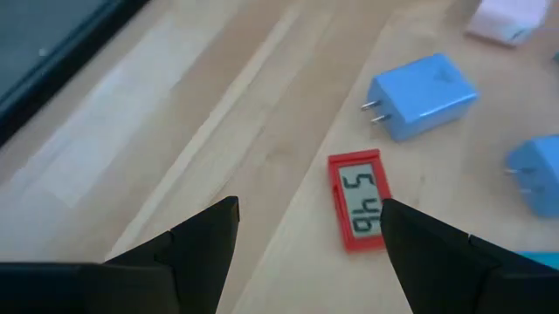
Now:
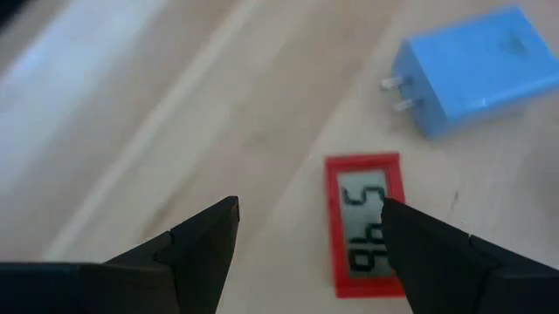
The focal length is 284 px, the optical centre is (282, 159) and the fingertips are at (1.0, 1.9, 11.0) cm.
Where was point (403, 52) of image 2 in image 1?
[373, 84]
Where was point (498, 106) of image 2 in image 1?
[441, 116]
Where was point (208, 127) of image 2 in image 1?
[237, 144]
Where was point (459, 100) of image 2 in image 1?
[416, 112]
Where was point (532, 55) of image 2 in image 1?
[457, 82]
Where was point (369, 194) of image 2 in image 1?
[362, 179]
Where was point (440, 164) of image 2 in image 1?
[409, 158]
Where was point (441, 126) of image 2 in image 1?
[406, 132]
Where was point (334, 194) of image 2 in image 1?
[337, 181]
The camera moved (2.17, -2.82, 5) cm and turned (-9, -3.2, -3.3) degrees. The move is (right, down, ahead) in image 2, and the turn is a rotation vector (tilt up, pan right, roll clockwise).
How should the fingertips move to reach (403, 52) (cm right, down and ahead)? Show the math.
In image 1: (373, 84)
Lens distortion: small
With the camera's turn undone = (373, 84) rotated by (9, 3.2, 3.3) degrees = (402, 38)
Parallax in y = 38 − 52 = -14 px
Pixels from centre = 38 − 159 = -121 px
Depth = (focal length × move down − pixels from centre × move ahead) / parallax = (284 × (-2.82) − (-121) × 5) / (-14) = (-800.88 − (-605)) / (-14) = -195.88 / (-14) = 14.0 cm
Right of the camera = (x − centre x) × depth / focal length = (403 − 282) × 14.0 / 284 = 6.0 cm
Down from the camera = (y − centre y) × depth / focal length = (52 − 159) × 14.0 / 284 = -5.3 cm
From the fingertips = (right, down, depth) − fingertips = (6.0, -5.3, 14.0) − (1.0, 1.9, 11.0) = (5.0, -7.2, 3.0) cm
If I closed now, would that point be between the fingertips? no
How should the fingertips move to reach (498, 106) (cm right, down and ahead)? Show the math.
In image 1: (441, 116)
Lens distortion: small
With the camera's turn undone = (441, 116) rotated by (9, 3.2, 3.3) degrees = (472, 77)
Parallax in y = 77 − 106 = -29 px
Pixels from centre = 77 − 159 = -82 px
Depth = (focal length × move down − pixels from centre × move ahead) / parallax = (284 × (-2.82) − (-82) × 5) / (-29) = (-800.88 − (-410)) / (-29) = -390.88 / (-29) = 13.5 cm
Right of the camera ≈ 10.4 cm
Down from the camera ≈ -2.6 cm
From the fingertips = (right, down, depth) − fingertips = (10.4, -2.6, 13.5) − (1.0, 1.9, 11.0) = (9.4, -4.5, 2.5) cm
If I closed now, would that point be between the fingertips? no
